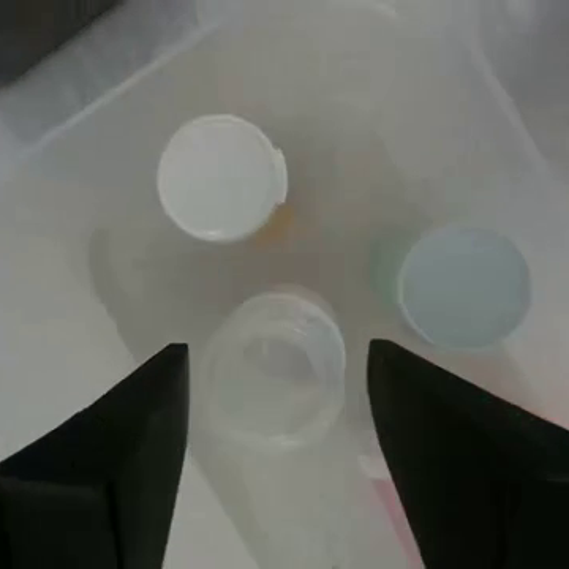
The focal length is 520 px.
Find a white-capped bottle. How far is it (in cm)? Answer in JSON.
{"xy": [222, 179], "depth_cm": 11.1}
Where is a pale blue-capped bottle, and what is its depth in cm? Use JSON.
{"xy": [463, 285], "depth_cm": 10.4}
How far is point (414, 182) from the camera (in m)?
0.164
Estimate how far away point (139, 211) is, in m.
0.178
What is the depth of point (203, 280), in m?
0.176
